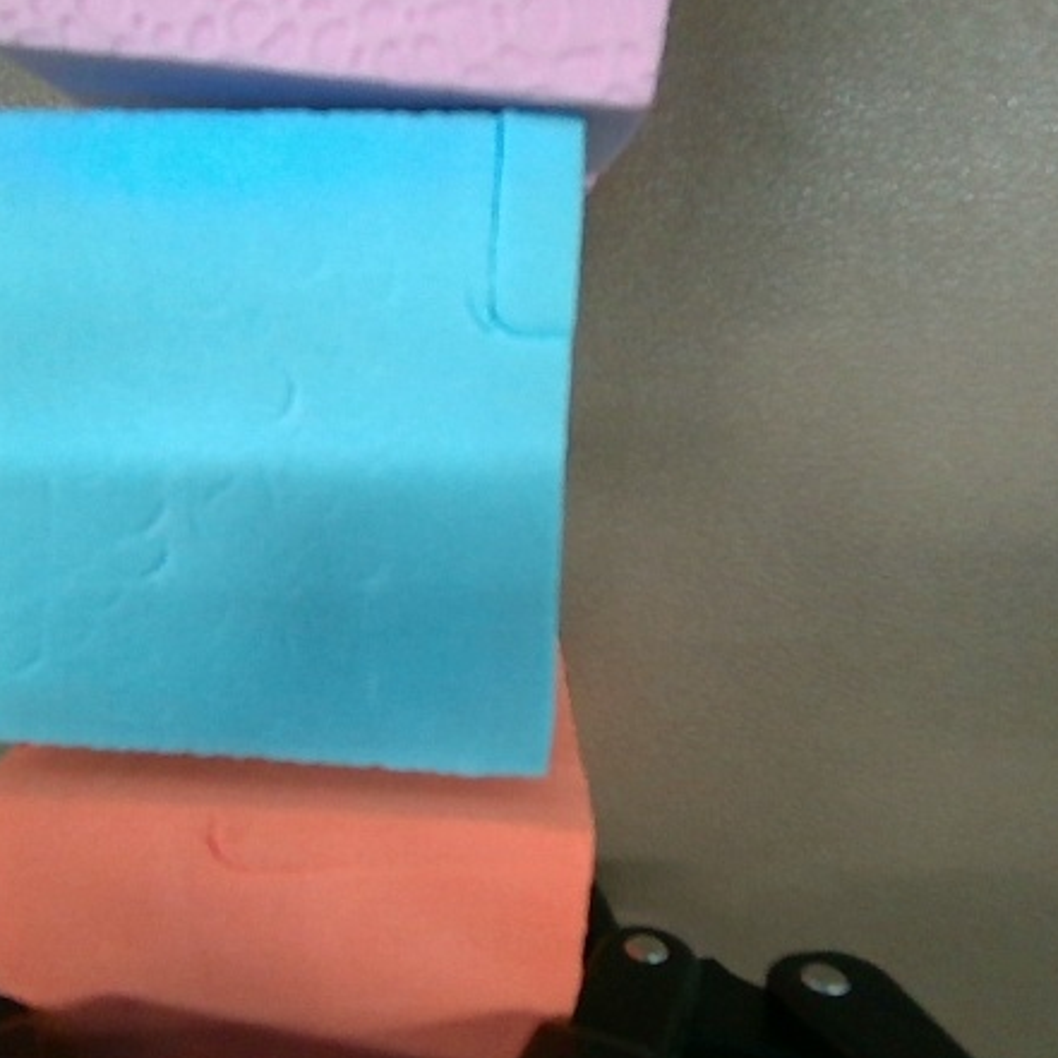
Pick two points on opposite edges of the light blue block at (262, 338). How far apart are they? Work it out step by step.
Physical size ≈ 5.7 cm
Edges: (262, 113), (262, 756)
Apparent size = 756 − 113 = 643 px
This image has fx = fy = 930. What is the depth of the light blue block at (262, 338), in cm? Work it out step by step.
Distance = focal length × physical size ÷ apparent size = 930 × 5.7 ÷ 643 = 8.2 cm
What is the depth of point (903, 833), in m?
0.15
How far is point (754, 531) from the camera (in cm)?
14.0
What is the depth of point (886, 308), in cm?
13.3
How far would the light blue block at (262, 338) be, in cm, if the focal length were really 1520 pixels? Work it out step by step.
Distance = focal length × physical size ÷ apparent size = 1520 × 5.7 ÷ 643 = 13.5 cm
